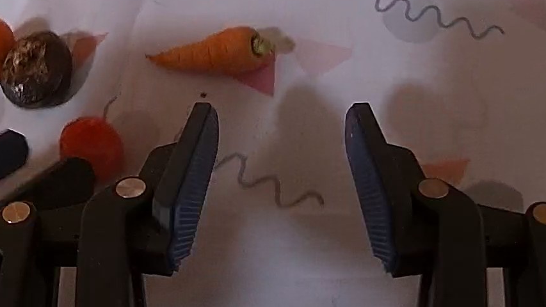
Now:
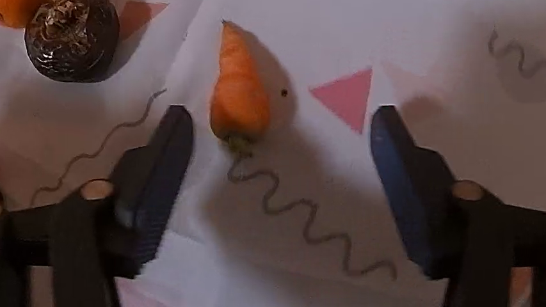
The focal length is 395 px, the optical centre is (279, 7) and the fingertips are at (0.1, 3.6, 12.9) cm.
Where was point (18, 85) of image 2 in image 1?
[0, 122]
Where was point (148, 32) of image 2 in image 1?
[96, 57]
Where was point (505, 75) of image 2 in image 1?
[394, 25]
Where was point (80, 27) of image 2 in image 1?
[40, 61]
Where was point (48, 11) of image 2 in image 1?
[14, 54]
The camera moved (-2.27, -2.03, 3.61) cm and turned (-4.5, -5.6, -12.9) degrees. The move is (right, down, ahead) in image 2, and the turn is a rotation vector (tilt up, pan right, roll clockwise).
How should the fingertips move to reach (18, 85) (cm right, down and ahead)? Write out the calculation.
Match in image 1: (0, 122)
Lens distortion: significant, but it mostly cancels in the depth
Without the rotation = (0, 122) rotated by (4.5, 5.6, 12.9) degrees = (44, 28)
Shift in y = 28 - 85 = -57 px
Pixels from centre = 28 - 7 = 21 px
Depth = (focal length × move down - pixels from centre × move ahead) / shift = (395 × (-2.03) - 21 × 3.61) / (-57) = (-801.85 - 75.81) / (-57) = -877.66 / (-57) = 15.4 cm
Right of the camera ≈ -12.3 cm
Down from the camera ≈ 3.7 cm
From the fingertips = (right, down, depth) - fingertips = (-12.3, 3.7, 15.4) - (0.1, 3.6, 12.9) = (-12.4, 0.1, 2.5) cm
Is that point where the fingertips would close? no
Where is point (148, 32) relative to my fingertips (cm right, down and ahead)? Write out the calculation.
Match in image 1: (96, 57)
Lens distortion: significant, but it mostly cancels in the depth
Without the rotation = (96, 57) rotated by (4.5, 5.6, 12.9) degrees = (138, -11)
Shift in y = -11 - 32 = -43 px
Pixels from centre = -11 - 7 = -18 px
Depth = (focal length × move down - pixels from centre × move ahead) / shift = (395 × (-2.03) - (-18) × 3.61) / (-43) = (-801.85 - (-64.98)) / (-43) = -736.87 / (-43) = 17.1 cm
Right of the camera ≈ -5.9 cm
Down from the camera ≈ 1.1 cm
From the fingertips = (right, down, depth) - fingertips = (-5.9, 1.1, 17.1) - (0.1, 3.6, 12.9) = (-6.0, -2.5, 4.2) cm
Is that point where the fingertips would close? no
